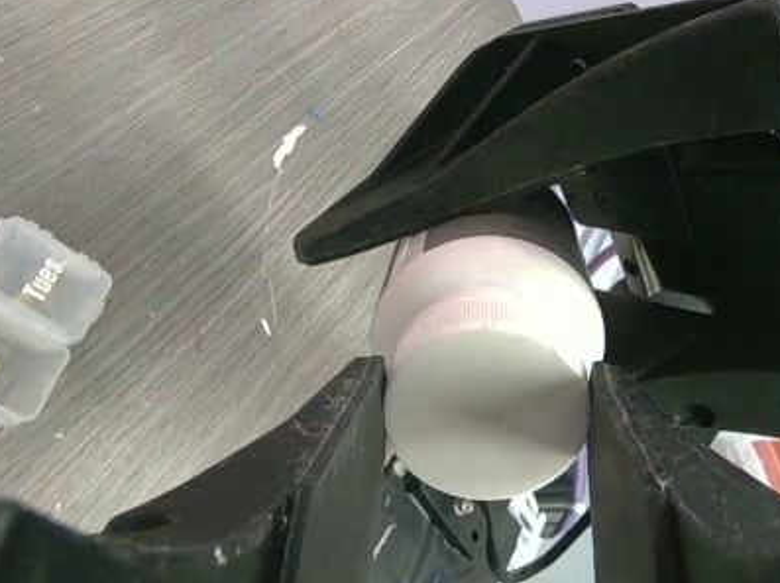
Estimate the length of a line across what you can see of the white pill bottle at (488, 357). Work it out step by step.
True span ~ 5.9 cm
Opposite edges: (446, 222), (529, 490)
Apparent span = sqrt((529 - 446)**2 + (490 - 222)**2) = 281 px
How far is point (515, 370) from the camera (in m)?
0.136
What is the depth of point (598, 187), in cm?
20.6
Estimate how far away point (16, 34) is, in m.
0.272
